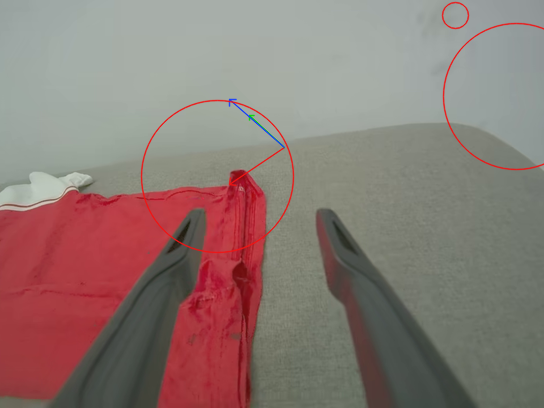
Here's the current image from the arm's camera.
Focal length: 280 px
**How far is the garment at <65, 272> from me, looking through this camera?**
roughly 266mm

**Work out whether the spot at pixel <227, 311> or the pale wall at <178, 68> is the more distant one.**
the pale wall at <178, 68>

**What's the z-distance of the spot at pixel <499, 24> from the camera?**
roughly 496mm

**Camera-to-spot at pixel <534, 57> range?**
roughly 530mm

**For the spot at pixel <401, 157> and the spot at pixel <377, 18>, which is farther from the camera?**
the spot at pixel <377, 18>

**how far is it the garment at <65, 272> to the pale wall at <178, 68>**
roughly 425mm

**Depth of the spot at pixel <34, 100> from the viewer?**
roughly 555mm

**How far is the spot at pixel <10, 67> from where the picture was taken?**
roughly 511mm

